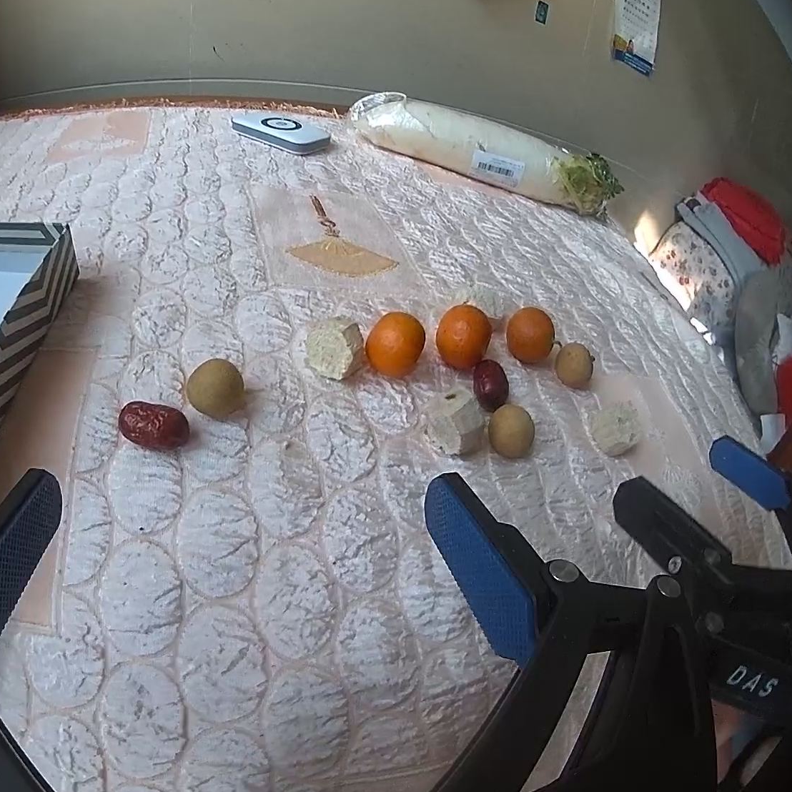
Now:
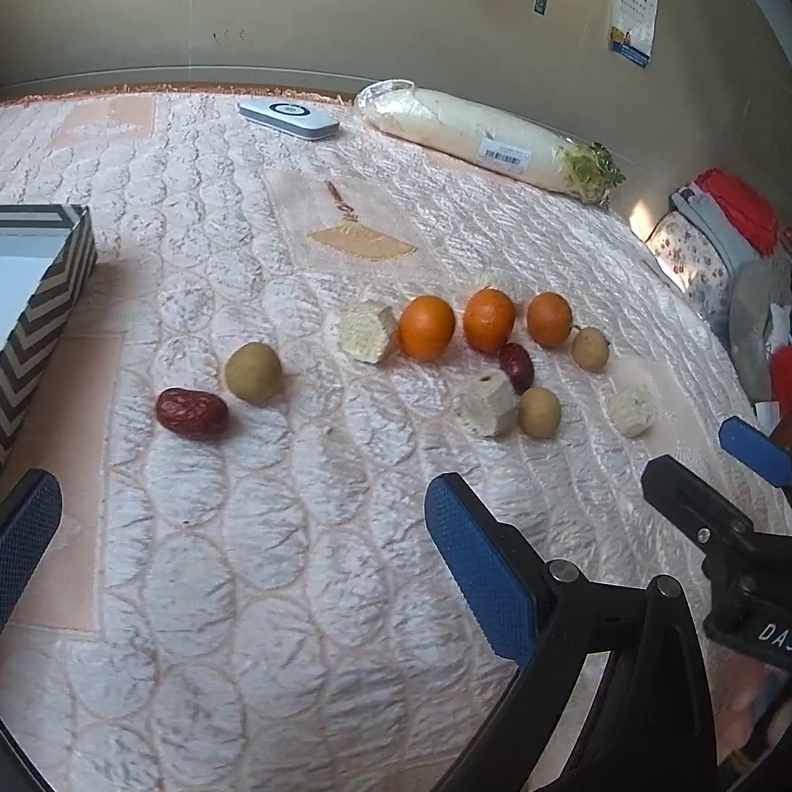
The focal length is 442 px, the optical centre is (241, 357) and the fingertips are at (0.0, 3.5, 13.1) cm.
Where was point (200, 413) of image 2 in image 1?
[158, 426]
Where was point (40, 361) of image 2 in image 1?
[17, 373]
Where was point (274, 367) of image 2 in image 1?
[233, 383]
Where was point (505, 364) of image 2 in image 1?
[477, 381]
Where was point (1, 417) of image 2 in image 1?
out of view
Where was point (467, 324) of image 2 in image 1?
[440, 340]
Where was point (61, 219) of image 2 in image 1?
[44, 237]
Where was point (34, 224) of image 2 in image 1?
[19, 241]
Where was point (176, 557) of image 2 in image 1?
[130, 561]
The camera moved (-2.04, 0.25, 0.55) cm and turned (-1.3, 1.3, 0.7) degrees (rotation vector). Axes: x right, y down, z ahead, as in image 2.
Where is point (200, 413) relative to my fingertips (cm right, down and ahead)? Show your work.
Match in image 1: (158, 426)
Lens distortion: small
With the camera's turn undone = (158, 426) rotated by (1.3, -1.3, -0.7) degrees = (149, 417)
Parallax in x = 149 - 200 = -51 px
Pixels from centre = 149 - 241 = -92 px
Depth = (focal length * move right - pixels from centre * move ahead) / parallax = (442 * (-2.04) - (-92) * 0.55) / (-51) = (-901.68 - (-50.6)) / (-51) = -851.08 / (-51) = 16.7 cm
Right of the camera = (x - centre x) * depth / focal length = (200 - 241) * 16.7 / 442 = -1.5 cm
Down from the camera = (y - centre y) * depth / focal length = (413 - 357) * 16.7 / 442 = 2.1 cm
From the fingertips = (right, down, depth) - fingertips = (-1.5, 2.1, 16.7) - (0.0, 3.5, 13.1) = (-1.5, -1.4, 3.6) cm
Between the fingers? no
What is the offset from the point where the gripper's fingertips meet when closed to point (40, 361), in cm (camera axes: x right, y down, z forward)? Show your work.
Match in image 1: (17, 373)
Lens distortion: too large to triangulate
Estimated depth ~ 17.8 cm
Right of the camera ~ -8.7 cm
Down from the camera ~ 0.1 cm
From the fingertips = (right, down, depth) - fingertips = (-8.7, 0.1, 17.8) - (0.0, 3.5, 13.1) = (-8.7, -3.4, 4.7) cm
Between the fingers? no
